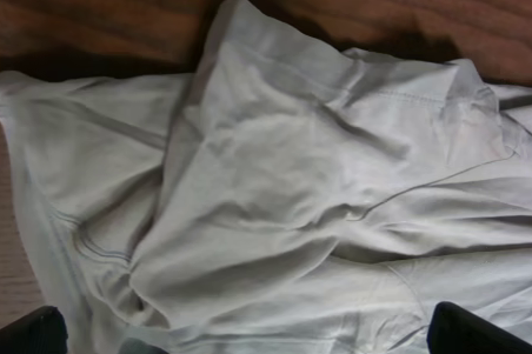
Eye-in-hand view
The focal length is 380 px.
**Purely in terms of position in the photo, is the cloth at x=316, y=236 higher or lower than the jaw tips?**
higher

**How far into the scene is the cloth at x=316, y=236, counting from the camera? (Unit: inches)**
8 inches

